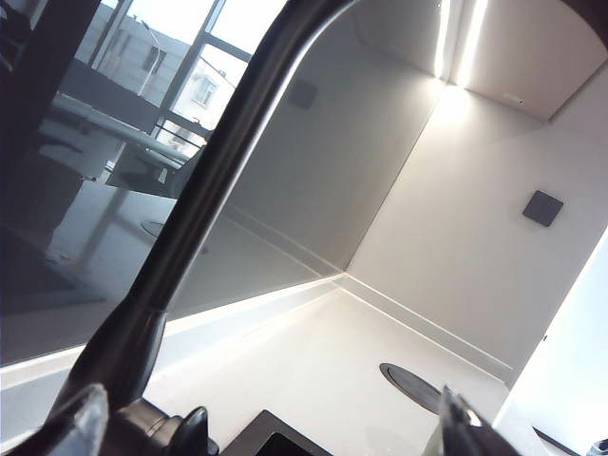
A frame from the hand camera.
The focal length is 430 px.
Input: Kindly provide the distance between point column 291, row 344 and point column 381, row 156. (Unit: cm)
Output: around 51.0 centimetres
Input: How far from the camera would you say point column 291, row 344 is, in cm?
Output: around 72.0 centimetres
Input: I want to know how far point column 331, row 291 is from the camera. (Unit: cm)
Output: around 124.0 centimetres
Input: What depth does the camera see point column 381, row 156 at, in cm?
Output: around 101.7 centimetres
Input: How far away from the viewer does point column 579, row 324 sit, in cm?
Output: around 157.4 centimetres
